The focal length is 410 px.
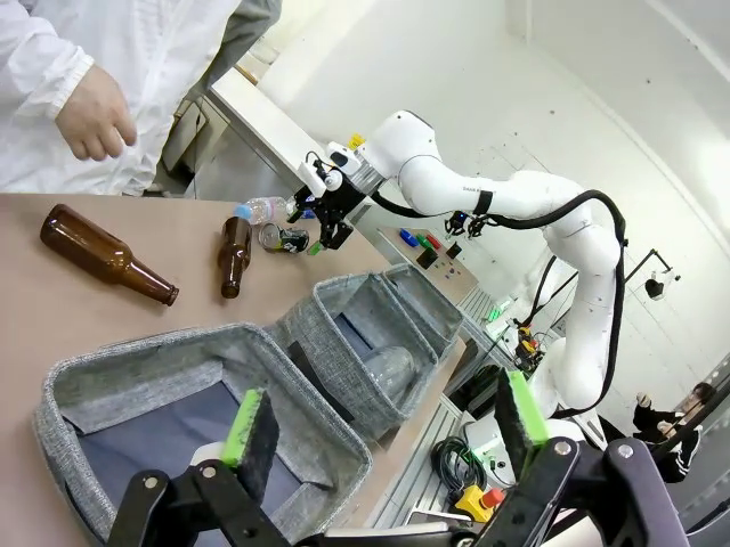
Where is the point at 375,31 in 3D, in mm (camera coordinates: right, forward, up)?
(54, 1915, 1316)

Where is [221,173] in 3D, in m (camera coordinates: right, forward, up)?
(-0.779, 2.104, 0.578)

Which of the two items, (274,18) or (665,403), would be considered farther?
(665,403)

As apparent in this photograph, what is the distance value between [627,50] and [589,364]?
8.476ft

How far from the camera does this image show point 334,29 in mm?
1778

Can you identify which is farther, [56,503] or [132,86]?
[132,86]

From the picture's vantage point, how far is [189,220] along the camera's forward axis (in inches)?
25.48

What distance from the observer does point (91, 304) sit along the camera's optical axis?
387mm

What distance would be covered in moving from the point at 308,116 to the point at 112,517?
2211 mm

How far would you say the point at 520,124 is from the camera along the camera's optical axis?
9.787ft

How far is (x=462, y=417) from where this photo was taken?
1.110 metres

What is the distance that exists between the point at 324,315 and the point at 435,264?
5.984 ft

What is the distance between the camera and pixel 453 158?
10.576ft

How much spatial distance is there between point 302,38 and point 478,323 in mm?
1694

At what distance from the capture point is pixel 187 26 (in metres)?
0.491

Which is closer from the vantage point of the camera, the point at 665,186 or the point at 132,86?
the point at 132,86

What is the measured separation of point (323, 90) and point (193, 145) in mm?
919

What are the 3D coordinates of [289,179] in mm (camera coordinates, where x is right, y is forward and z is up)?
(-263, 1384, 348)

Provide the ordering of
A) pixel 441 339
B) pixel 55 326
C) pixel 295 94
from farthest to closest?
1. pixel 295 94
2. pixel 441 339
3. pixel 55 326

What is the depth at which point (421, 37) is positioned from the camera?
226.3 cm

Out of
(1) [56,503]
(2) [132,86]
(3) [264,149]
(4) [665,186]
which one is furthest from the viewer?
(4) [665,186]

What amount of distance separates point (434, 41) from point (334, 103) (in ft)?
2.850

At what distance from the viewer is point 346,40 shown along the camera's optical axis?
5.962 feet
